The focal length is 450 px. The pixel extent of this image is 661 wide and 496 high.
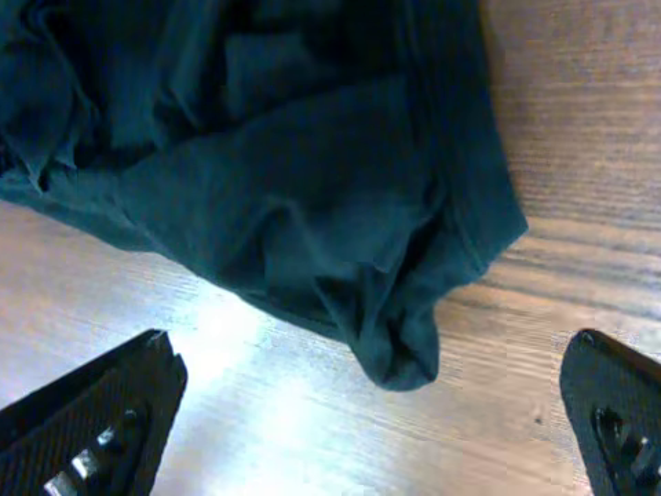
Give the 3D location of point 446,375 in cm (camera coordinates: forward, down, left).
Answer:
(17.9, 5.2, -4.8)

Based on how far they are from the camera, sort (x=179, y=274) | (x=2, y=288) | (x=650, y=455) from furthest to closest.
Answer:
(x=2, y=288), (x=179, y=274), (x=650, y=455)

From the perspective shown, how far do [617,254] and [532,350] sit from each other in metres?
0.046

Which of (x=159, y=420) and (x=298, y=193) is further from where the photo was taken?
(x=298, y=193)

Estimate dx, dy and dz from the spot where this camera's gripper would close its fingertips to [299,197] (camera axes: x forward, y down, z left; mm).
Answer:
(48, -50, 18)

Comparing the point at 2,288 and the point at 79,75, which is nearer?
the point at 79,75

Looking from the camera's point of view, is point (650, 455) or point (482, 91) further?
point (482, 91)

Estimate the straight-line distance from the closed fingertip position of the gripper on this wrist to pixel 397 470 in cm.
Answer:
13.7

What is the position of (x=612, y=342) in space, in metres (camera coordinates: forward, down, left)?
(0.082, 0.018, -0.055)

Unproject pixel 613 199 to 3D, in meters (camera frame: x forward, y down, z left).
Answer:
(0.129, -0.015, -0.087)

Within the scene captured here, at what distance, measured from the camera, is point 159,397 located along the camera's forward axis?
0.091m

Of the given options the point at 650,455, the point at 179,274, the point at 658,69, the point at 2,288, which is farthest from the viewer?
the point at 2,288

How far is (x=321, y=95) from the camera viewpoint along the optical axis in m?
0.145

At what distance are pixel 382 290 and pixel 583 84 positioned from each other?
0.089 metres

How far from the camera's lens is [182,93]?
190mm

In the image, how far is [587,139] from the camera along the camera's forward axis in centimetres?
12.9

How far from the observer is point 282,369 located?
9.16 inches

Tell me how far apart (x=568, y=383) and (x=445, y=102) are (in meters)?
0.091

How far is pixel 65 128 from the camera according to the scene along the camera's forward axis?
9.48 inches

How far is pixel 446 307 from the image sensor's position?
17.1 centimetres

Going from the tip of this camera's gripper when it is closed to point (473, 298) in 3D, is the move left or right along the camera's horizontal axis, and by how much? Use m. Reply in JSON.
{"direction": "right", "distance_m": 0.045}

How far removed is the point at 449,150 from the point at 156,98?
0.138m

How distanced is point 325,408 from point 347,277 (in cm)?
9.5

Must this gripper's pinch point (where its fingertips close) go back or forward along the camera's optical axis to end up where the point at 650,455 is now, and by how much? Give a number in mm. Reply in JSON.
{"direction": "back", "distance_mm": 29}

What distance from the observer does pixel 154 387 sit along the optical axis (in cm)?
9.0

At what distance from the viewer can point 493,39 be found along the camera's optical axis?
136 mm

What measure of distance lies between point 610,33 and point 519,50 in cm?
2.5
